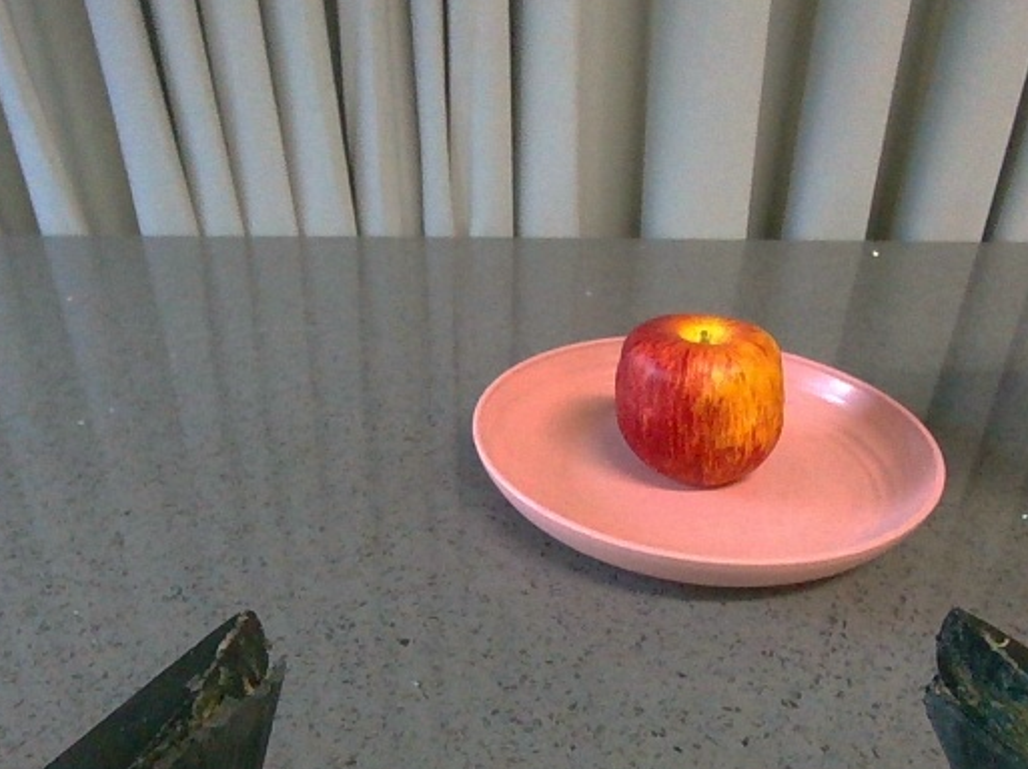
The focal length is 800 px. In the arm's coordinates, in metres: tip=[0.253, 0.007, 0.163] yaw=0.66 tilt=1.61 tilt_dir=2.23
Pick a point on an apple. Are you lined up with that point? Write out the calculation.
Apple: at (702, 397)
Spot straight below the gripper: below the image
Offset right in the image: about 0.063 m
Offset up in the image: about 0.200 m
Image right, in the arm's axes = (cos(yaw), sin(yaw)) = (cos(0.66), sin(0.66)) = (0.790, 0.613)
Image up, in the arm's axes = (-sin(yaw), cos(yaw)) = (-0.613, 0.790)
Move = offset right * image right + offset up * image up = 0.063 * (0.790, 0.613) + 0.200 * (-0.613, 0.790) = (-0.073, 0.197) m
New position = tip + move = (0.253, 0.007) + (-0.073, 0.197) = (0.180, 0.204) m
Distance to move = sqrt((-0.073)^2 + 0.197^2) = 0.210 m
Lined up (within 0.02 m)? 0.210 >= 0.02, so no
